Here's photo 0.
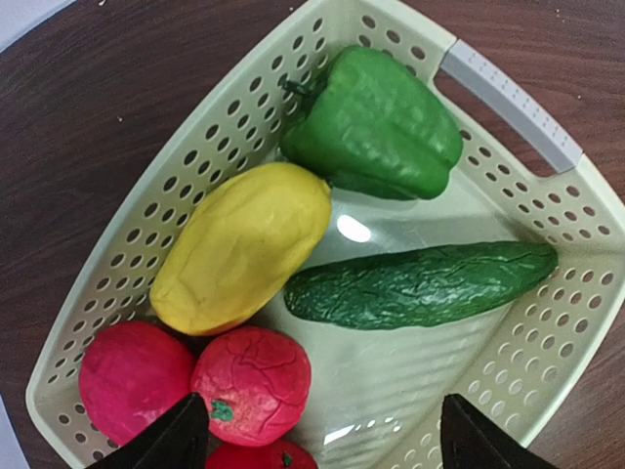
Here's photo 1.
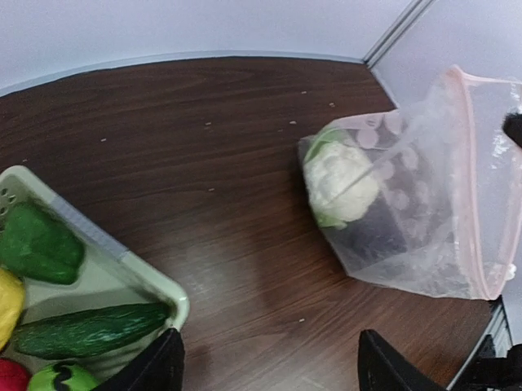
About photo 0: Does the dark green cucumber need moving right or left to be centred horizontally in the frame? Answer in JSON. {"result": "left"}
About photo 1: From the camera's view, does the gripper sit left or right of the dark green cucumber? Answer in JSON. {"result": "right"}
